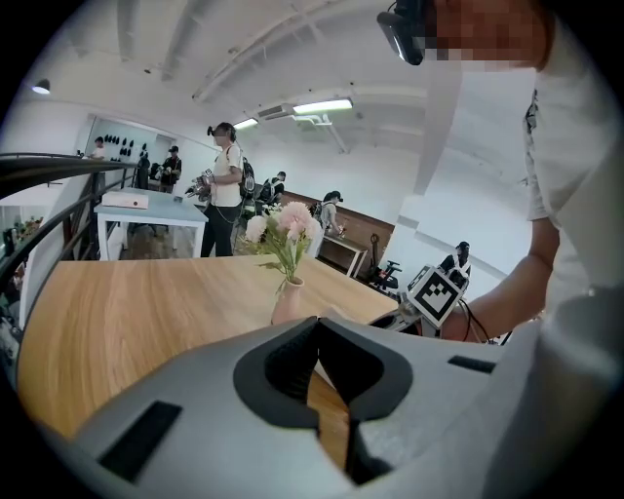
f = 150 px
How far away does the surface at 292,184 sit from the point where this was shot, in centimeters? 407 cm.
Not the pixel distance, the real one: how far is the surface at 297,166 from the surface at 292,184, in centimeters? 57 cm.
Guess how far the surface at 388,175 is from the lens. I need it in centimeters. 284 cm.
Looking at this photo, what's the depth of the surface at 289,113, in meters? 2.34 m.
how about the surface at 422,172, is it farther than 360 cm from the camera No.
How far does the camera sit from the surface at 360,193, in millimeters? 3165 mm.
